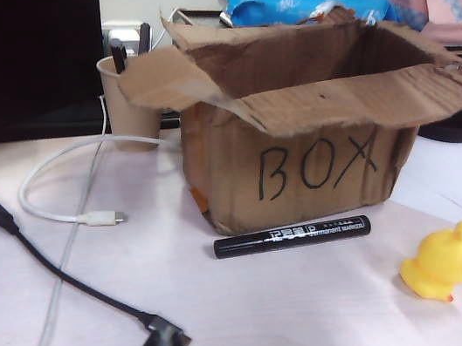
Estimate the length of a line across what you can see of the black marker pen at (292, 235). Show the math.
True span: about 13.8 cm
Edges: (214, 249), (370, 223)
Span in the image = sqrt((370 - 214)^2 + (249 - 223)^2) = 158 px
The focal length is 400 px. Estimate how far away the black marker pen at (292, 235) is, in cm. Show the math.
Distance = focal length * true span / span in the image = 400 * 13.8 / 158 = 34.9 cm
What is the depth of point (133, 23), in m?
0.586
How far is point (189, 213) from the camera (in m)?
0.361
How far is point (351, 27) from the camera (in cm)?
37.9
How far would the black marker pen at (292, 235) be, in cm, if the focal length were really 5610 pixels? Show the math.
Distance = focal length * true span / span in the image = 5610 * 13.8 / 158 = 490.0 cm
